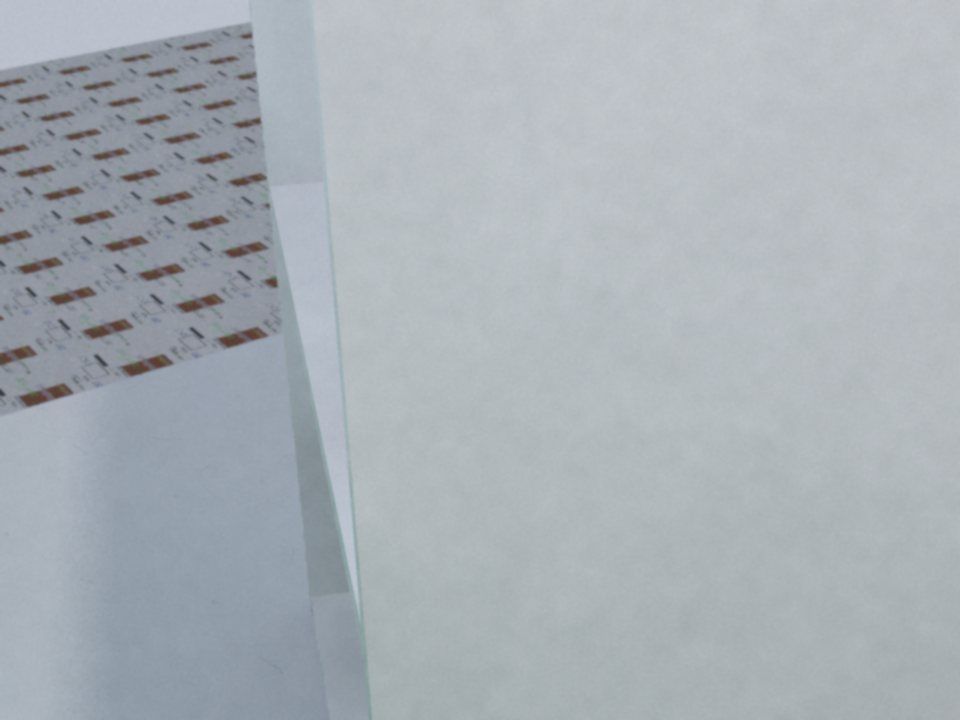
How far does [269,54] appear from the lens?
2.996 feet

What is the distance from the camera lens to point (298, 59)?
91.8 cm

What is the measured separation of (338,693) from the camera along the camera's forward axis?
0.988 metres

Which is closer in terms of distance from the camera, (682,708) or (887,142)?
(887,142)

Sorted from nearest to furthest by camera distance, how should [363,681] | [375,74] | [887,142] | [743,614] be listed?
[375,74]
[887,142]
[743,614]
[363,681]

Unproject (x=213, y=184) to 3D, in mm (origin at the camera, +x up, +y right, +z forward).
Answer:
(432, -656, 3963)

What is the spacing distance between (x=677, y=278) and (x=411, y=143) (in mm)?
95

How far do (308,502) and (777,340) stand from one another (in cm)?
58.2

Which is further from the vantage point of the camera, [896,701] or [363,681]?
[363,681]

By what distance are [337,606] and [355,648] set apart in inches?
1.92

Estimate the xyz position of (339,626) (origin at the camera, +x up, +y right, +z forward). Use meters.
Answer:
(-0.174, -0.092, 1.049)

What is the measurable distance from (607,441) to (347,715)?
505 millimetres

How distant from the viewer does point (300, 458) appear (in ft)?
3.385

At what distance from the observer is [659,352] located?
506mm

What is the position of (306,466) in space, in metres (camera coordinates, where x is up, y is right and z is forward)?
(-0.069, -0.112, 1.035)

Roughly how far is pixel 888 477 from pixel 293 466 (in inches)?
30.63

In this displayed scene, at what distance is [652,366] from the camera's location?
1.665ft

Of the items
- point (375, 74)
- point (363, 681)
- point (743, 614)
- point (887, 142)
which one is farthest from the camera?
point (363, 681)

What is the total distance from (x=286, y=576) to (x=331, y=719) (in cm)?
18.3

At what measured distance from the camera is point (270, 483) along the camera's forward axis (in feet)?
4.083

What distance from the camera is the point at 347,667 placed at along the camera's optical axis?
1.011 metres

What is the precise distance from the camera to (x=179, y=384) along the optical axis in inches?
55.09

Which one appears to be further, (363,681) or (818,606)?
(363,681)
